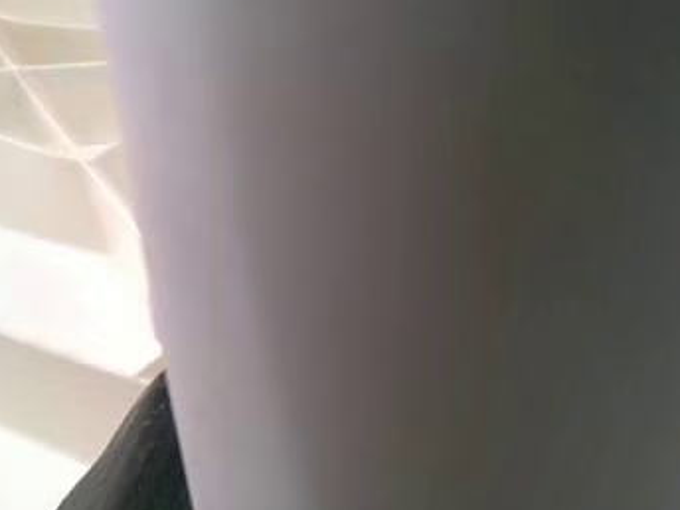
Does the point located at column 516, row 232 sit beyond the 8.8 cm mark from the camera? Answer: no
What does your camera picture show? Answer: A blurry, smooth grey surface very close to the camera fills most of the picture, with a bright, pale background and a dark shape along the left.
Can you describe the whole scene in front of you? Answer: Most of the view is blocked by a smooth, out-of-focus grey surface that gets darker toward the right. On the left is a strip of washed-out cream and white background with thin pale lines near the top, and a dark object pokes in at the lower left.
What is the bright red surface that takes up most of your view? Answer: It's grey, not red; unclear what it is.
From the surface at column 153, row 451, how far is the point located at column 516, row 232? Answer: 3.8 cm
